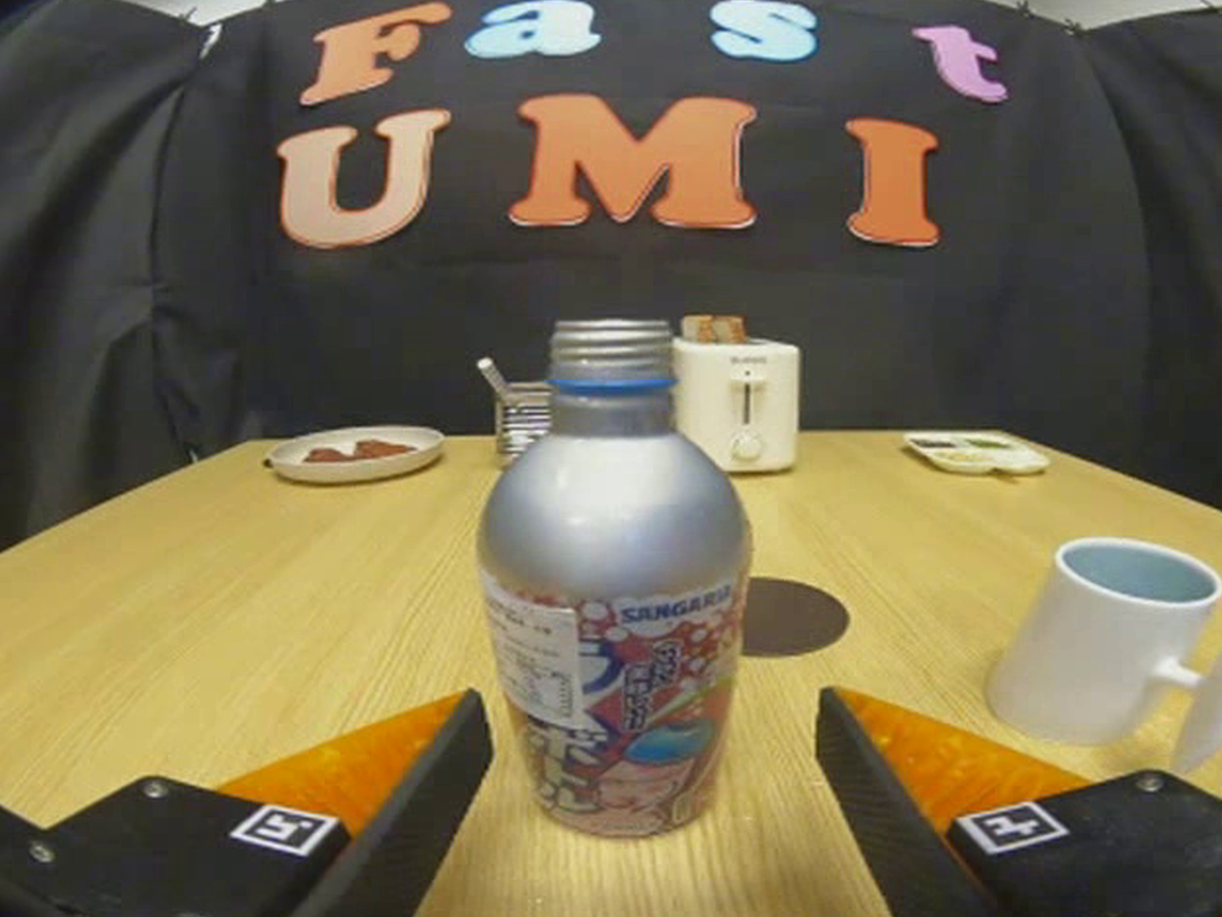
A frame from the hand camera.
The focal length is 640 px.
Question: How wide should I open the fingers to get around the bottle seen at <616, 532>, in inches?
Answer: 2.3 in

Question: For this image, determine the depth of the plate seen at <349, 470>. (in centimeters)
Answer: 61.5 cm

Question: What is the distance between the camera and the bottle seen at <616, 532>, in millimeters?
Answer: 127 mm

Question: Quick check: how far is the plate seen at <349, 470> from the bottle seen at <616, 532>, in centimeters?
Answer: 56.8 cm

